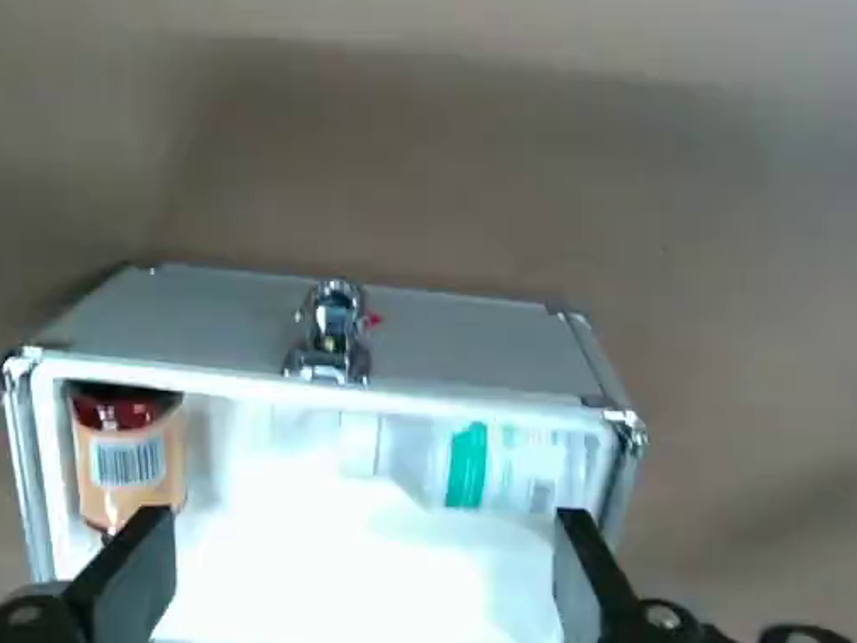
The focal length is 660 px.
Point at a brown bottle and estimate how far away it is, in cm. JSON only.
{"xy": [130, 427], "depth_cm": 26.0}
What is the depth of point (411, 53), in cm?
31.6
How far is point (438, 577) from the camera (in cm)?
32.7
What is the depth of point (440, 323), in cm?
31.6
